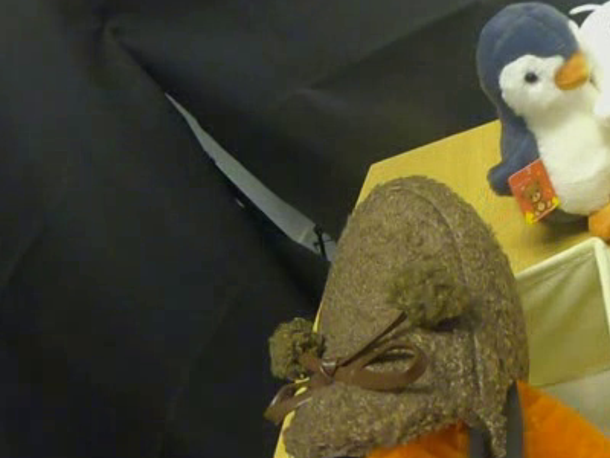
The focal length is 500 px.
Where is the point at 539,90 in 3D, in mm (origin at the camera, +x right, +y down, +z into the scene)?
(172, -122, 335)

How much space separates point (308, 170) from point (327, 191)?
0.068m

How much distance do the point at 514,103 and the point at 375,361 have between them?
0.302 meters

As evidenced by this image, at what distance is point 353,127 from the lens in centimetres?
87.2

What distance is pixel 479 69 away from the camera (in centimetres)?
36.9

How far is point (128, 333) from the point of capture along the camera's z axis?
79.7 centimetres

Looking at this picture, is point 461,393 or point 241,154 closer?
point 461,393

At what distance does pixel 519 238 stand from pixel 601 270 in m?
0.289

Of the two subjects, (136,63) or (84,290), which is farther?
(136,63)

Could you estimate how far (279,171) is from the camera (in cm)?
102.3

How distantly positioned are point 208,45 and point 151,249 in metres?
0.406

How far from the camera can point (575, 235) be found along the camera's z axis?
0.415 m

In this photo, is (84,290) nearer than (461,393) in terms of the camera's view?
No

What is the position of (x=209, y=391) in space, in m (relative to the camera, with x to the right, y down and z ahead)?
(-0.193, 0.327, 0.859)

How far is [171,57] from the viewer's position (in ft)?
2.860

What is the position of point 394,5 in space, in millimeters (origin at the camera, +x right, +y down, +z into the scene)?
(110, -379, 671)

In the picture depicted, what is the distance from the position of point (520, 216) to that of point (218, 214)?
58.6 cm

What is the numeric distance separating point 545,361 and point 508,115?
23.4 centimetres

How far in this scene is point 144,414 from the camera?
786 mm

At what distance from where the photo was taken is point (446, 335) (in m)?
0.132

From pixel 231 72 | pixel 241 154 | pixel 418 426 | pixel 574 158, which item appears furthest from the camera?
pixel 241 154

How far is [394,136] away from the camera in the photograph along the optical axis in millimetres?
856

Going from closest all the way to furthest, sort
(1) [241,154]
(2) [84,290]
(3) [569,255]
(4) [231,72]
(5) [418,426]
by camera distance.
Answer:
(5) [418,426]
(3) [569,255]
(2) [84,290]
(4) [231,72]
(1) [241,154]
